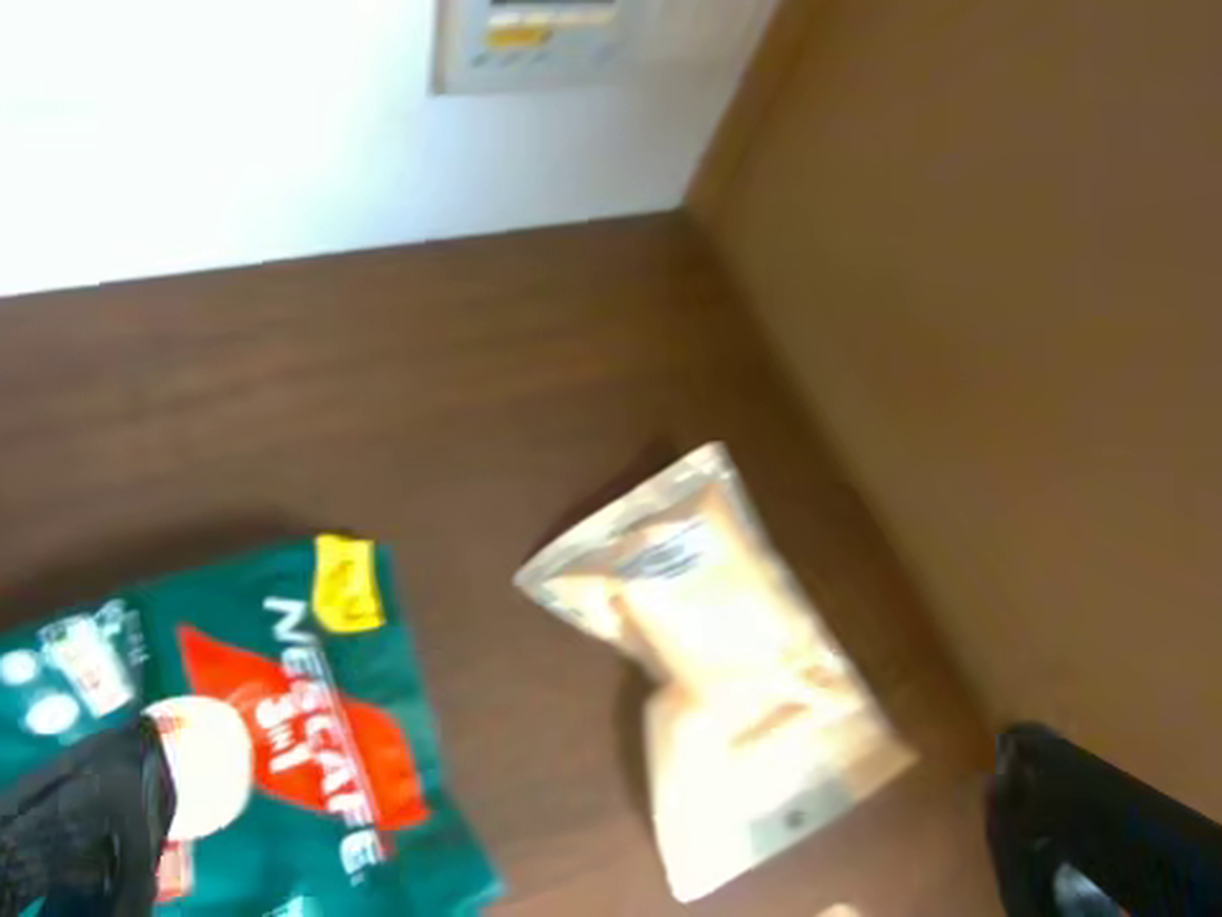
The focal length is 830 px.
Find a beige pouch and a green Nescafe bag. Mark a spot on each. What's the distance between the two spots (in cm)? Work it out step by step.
Beige pouch: at (729, 676), depth ~ 47.8 cm
Green Nescafe bag: at (232, 727), depth ~ 34.5 cm
Offset in the image plane ~ 23.2 cm
Depth offset = 47.8 - 34.5 = 13.3 cm
Total distance = sqrt(offset in the image plane**2 + depth offset**2) = sqrt(23.2**2 + 13.3**2) = 26.7 cm
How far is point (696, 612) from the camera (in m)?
0.482
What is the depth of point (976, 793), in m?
0.493
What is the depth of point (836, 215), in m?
0.566
